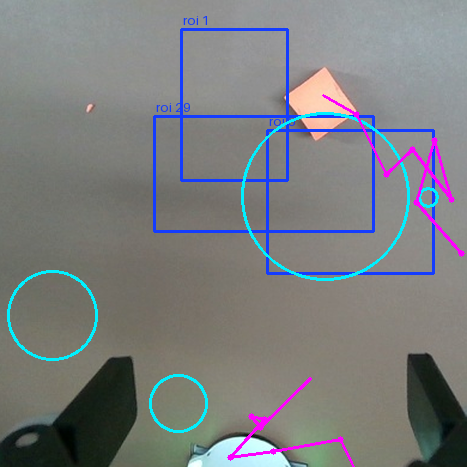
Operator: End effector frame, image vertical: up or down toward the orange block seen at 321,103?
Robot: Up.
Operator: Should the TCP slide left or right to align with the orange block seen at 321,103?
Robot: Right.
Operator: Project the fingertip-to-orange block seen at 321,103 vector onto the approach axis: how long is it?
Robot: 41.0 cm.
